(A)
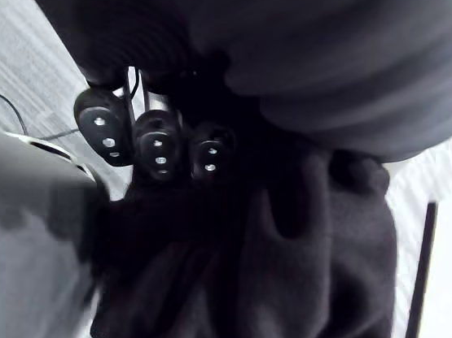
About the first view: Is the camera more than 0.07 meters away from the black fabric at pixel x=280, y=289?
no
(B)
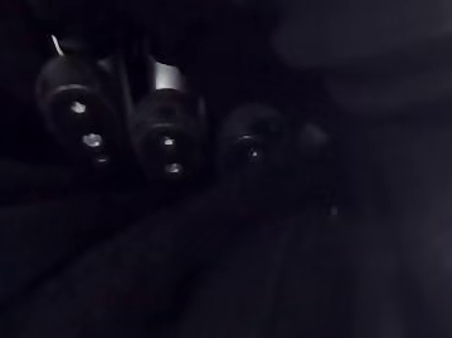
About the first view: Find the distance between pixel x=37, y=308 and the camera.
Pixel x=37, y=308 lies at roughly 0.070 meters from the camera.
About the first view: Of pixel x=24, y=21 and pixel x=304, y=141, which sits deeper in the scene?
When pixel x=24, y=21 and pixel x=304, y=141 are compared by camera distance, the farther is pixel x=24, y=21.
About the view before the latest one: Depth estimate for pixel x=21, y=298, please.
The distance from the camera to pixel x=21, y=298 comes out to 0.068 meters.
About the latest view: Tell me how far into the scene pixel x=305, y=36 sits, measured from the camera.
By my estimate, pixel x=305, y=36 is 0.064 meters from the camera.
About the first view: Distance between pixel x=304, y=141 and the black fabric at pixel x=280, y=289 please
Taking depth into account, pixel x=304, y=141 and the black fabric at pixel x=280, y=289 are 0.035 meters apart.
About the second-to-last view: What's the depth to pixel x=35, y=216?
Pixel x=35, y=216 appears at a camera distance of 0.082 meters.
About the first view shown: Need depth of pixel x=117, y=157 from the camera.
Pixel x=117, y=157 lies at roughly 0.108 meters from the camera.
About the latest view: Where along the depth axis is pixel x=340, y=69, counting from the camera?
The distance from the camera to pixel x=340, y=69 comes out to 0.065 meters.
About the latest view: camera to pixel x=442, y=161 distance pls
Relative to the camera, pixel x=442, y=161 sits at a depth of 0.068 meters.
